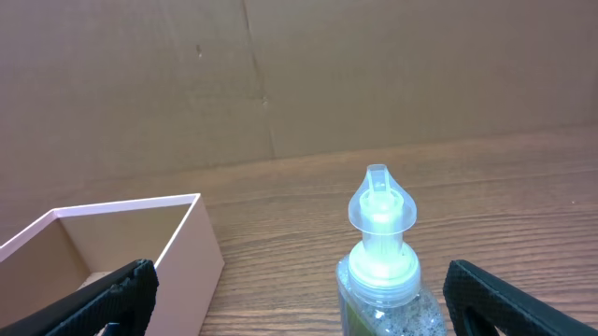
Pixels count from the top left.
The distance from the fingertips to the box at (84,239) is 38.5 centimetres.
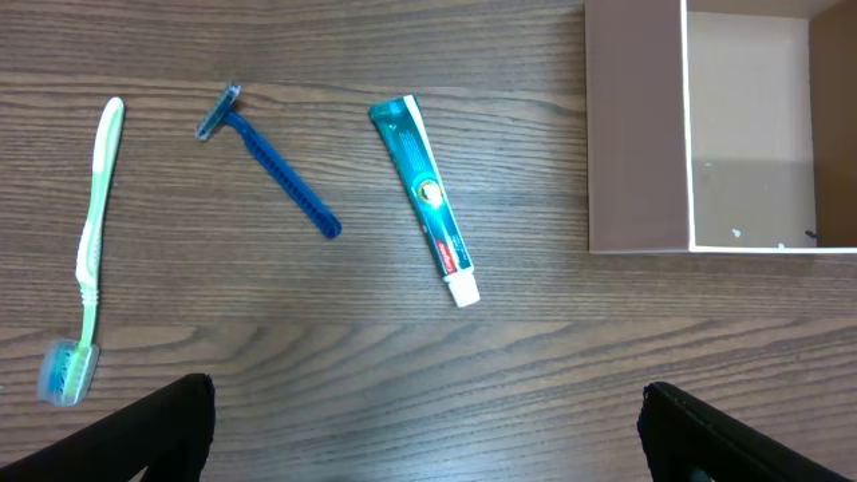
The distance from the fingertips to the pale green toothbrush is 27.4 centimetres.
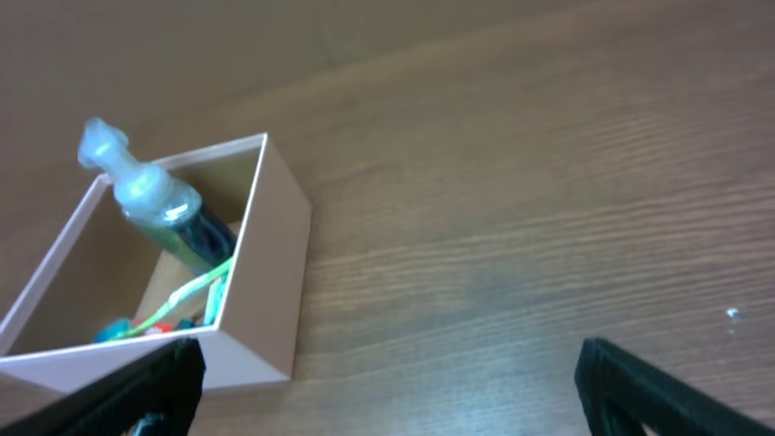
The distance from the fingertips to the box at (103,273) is 38.1 centimetres.
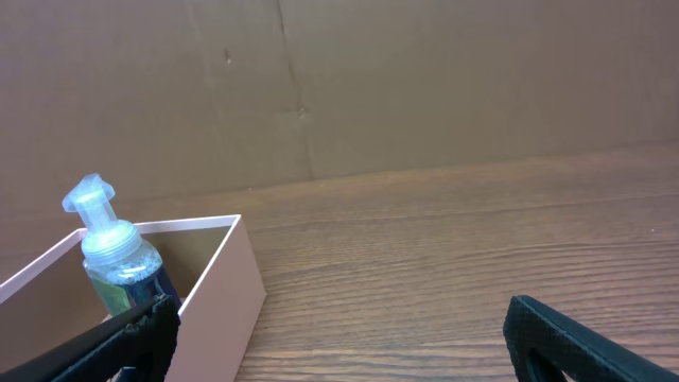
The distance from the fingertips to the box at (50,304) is 36.3 centimetres.
